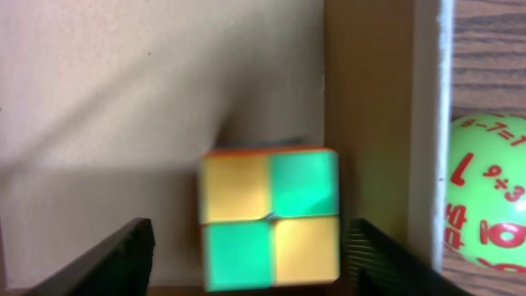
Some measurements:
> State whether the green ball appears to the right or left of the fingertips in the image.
Right.
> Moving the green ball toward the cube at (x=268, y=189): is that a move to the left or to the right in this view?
Left.
